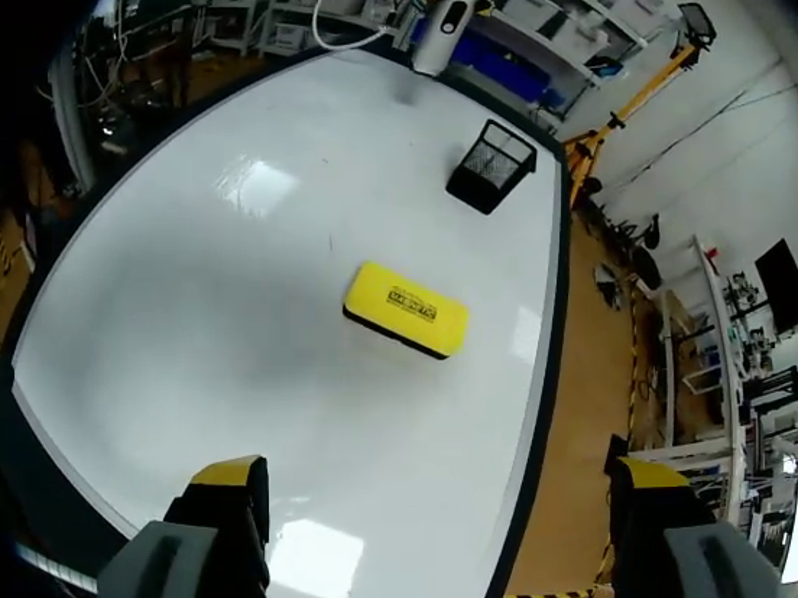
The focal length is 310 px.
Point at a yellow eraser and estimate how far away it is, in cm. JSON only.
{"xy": [385, 302], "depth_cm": 25.4}
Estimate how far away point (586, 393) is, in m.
1.488
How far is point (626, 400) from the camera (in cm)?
164.3
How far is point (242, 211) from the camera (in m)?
0.247
